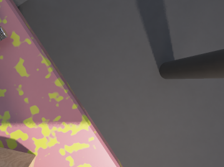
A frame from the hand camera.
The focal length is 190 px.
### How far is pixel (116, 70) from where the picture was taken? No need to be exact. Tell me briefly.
39 inches.

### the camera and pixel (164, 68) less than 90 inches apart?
Yes.

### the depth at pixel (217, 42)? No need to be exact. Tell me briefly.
Estimated at 42 inches.

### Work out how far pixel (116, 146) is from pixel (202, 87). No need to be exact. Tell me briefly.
I get 21 inches.

